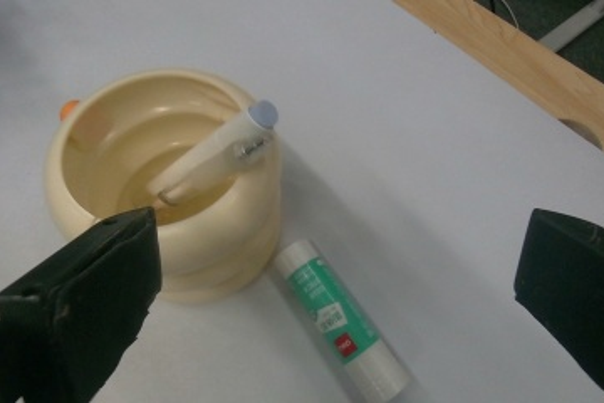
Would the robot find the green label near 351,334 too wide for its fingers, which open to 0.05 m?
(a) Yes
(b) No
b
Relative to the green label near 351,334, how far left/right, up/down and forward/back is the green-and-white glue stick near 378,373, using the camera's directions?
Right by 0.013 m; down by 0.017 m; back by 0.007 m.
